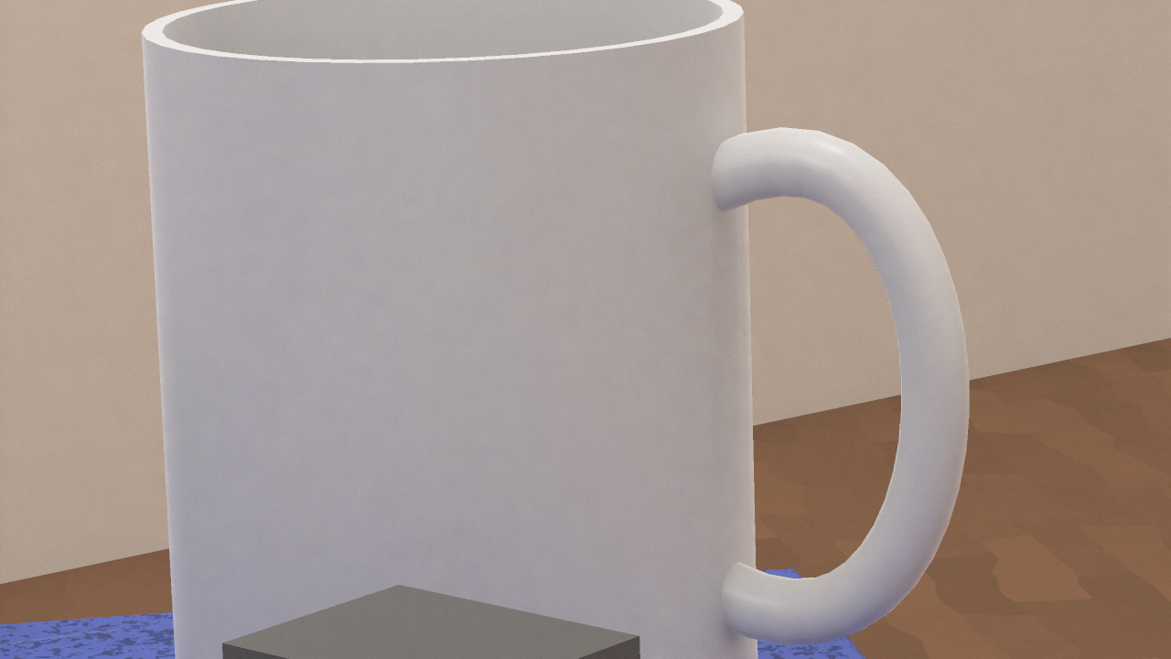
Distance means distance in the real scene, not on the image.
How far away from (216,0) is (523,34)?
8.836 feet

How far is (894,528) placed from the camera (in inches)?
22.54

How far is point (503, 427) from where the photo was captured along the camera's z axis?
55.8 cm

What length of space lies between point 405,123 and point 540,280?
0.029m

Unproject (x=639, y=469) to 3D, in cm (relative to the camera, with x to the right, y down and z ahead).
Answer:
(0.8, 2.0, 56.8)

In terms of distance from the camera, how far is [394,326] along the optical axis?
55.4cm

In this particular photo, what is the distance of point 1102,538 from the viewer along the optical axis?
3.293 m

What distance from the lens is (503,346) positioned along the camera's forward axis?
55.5cm

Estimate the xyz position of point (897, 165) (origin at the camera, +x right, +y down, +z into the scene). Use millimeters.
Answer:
(299, -158, 3783)

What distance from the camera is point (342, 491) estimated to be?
56.2 centimetres

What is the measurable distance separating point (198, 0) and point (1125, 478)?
3.017 ft

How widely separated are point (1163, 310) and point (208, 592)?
3.510 meters

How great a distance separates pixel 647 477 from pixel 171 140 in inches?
3.33

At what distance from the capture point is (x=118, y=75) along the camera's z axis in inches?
128.04

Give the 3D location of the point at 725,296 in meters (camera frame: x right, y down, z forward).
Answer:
(0.021, -0.005, 0.579)

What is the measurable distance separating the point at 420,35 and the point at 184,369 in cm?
8.2

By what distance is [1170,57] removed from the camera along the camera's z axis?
13.066 feet

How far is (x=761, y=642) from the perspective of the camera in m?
0.663
